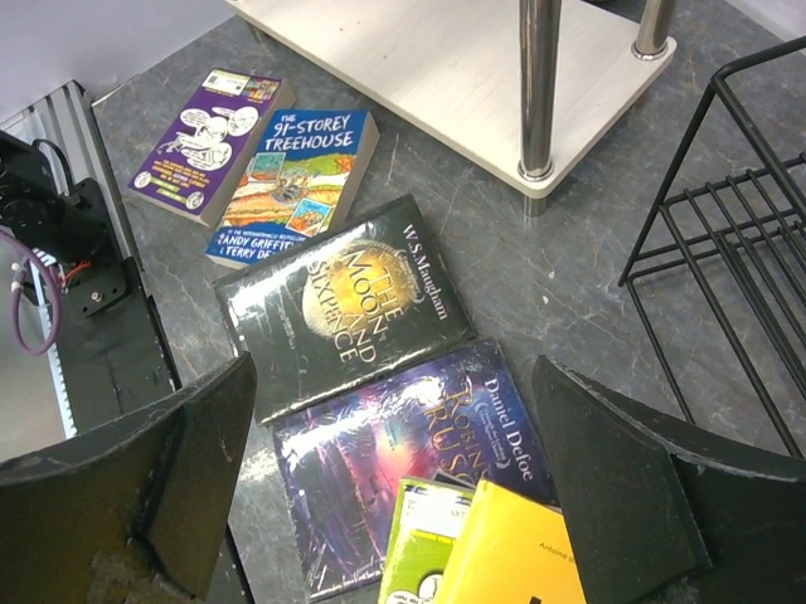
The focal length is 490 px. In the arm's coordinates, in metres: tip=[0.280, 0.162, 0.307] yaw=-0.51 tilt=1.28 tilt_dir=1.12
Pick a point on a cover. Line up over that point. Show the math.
Cover: pixel (448, 414)
Where the gripper would land: (467, 461)
Error right in the image ≈ -0.013 m
Error up in the image ≈ 0.037 m
Image right, in the arm's axes = (cos(yaw), sin(yaw)) = (cos(-0.51), sin(-0.51)) = (0.873, -0.488)
Image up, in the arm's axes = (-sin(yaw), cos(yaw)) = (0.488, 0.873)
Move = error right × image right + error up × image up = -0.013 × (0.873, -0.488) + 0.037 × (0.488, 0.873) = (0.007, 0.039) m
Target = tip + move = (0.280, 0.162) + (0.007, 0.039) = (0.287, 0.201) m
Distance to move = √(0.007² + 0.039²) = 0.040 m
Already lined up (within 0.02 m)? 0.040 ≥ 0.02, so no
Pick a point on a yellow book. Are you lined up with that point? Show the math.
Yellow book: pixel (510, 556)
Where the gripper would land: (467, 461)
Error right in the image ≈ 0.029 m
Error up in the image ≈ -0.065 m
Image right, in the arm's axes = (cos(yaw), sin(yaw)) = (cos(-0.51), sin(-0.51)) = (0.873, -0.488)
Image up, in the arm's axes = (-sin(yaw), cos(yaw)) = (0.488, 0.873)
Move = error right × image right + error up × image up = 0.029 × (0.873, -0.488) + (-0.065) × (0.488, 0.873) = (-0.006, -0.071) m
Target = tip + move = (0.280, 0.162) + (-0.006, -0.071) = (0.274, 0.091) m
Distance to move = √((-0.006)² + (-0.071)²) = 0.071 m
Lined up (within 0.02 m)? 0.071 ≥ 0.02, so no
